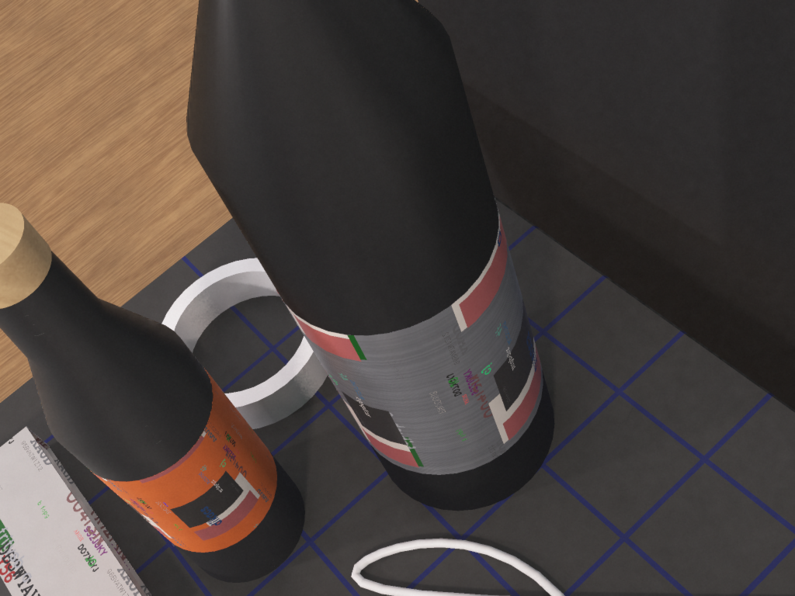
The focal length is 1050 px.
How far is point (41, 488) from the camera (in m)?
0.53
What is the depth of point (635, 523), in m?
0.46
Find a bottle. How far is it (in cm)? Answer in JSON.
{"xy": [146, 415], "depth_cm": 38.3}
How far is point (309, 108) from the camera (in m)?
0.29
